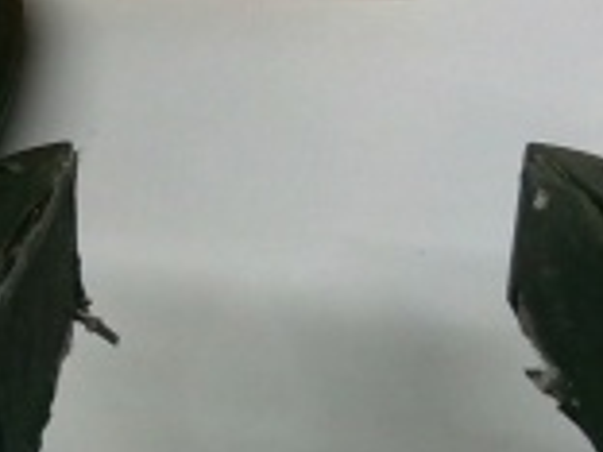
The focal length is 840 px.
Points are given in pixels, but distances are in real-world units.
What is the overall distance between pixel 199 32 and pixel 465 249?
8.7 cm

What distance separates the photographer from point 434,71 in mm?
187

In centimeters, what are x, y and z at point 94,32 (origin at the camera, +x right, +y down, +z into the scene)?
(-5.3, -4.9, 20.8)

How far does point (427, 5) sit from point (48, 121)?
0.307ft

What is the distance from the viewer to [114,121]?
18.8cm

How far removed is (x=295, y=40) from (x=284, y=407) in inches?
3.59

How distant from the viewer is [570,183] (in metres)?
0.09

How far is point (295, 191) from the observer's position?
6.75 inches

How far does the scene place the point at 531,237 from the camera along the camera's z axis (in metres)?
0.10

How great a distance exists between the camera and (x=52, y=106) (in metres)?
0.19

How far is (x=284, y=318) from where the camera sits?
0.15 meters

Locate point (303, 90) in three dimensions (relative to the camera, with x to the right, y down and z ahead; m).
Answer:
(0.000, -0.031, 0.188)

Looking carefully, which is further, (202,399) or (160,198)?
(160,198)

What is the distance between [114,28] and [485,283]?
0.11 metres

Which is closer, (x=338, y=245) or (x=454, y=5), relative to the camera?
(x=338, y=245)

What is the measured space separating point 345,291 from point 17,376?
3.39 inches

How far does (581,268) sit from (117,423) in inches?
3.49

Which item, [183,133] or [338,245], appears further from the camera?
[183,133]

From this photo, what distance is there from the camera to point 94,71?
19.9 centimetres

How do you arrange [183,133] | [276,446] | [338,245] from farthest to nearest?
[183,133] → [338,245] → [276,446]

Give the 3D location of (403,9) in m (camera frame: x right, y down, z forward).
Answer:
(0.024, -0.052, 0.200)

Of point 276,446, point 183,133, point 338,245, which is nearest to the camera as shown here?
point 276,446

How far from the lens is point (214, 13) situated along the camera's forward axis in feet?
0.68
